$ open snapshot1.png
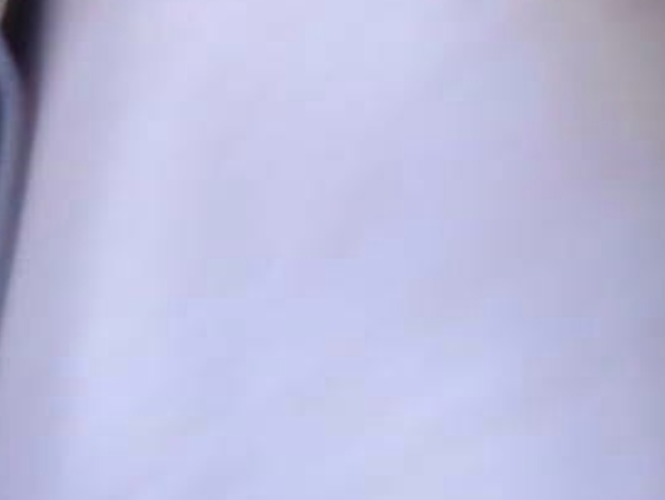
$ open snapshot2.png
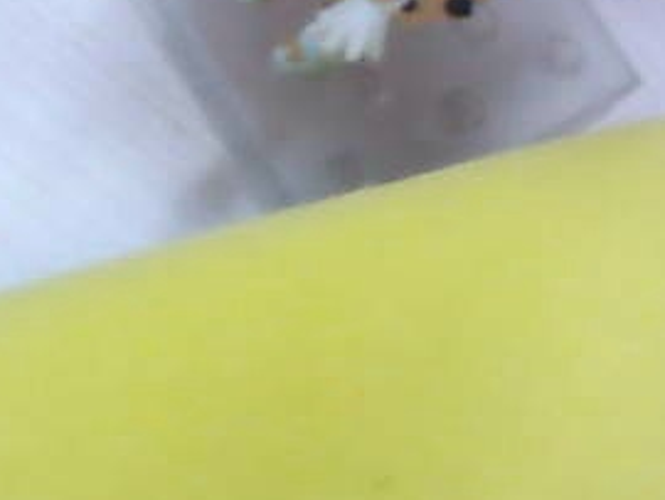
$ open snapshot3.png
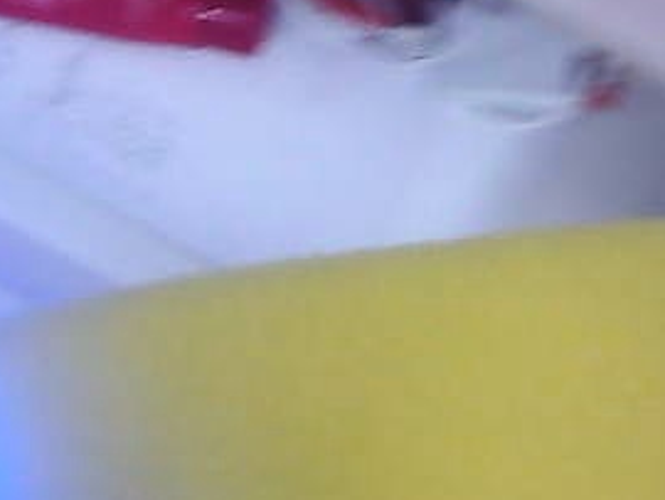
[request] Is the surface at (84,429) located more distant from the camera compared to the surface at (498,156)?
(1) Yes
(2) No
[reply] 2
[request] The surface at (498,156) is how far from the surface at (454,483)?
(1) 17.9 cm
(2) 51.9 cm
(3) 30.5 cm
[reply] 3
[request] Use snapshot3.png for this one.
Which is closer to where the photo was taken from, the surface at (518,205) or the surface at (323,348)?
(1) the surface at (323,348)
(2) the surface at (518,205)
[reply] 1
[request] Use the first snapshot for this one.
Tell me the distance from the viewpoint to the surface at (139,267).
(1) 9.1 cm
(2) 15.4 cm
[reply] 1
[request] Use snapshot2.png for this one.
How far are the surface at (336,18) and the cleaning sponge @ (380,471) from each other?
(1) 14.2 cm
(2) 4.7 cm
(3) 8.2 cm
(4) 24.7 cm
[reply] 2
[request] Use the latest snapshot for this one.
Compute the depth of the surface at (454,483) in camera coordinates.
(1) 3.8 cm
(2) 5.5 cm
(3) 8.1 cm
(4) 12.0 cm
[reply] 4
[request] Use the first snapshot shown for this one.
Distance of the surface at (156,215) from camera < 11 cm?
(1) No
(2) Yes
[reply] 2
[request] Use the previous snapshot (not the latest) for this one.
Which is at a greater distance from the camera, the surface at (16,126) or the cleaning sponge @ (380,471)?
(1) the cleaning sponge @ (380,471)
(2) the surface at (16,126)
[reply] 2
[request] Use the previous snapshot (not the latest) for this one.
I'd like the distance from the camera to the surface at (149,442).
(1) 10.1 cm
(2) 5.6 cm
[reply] 1
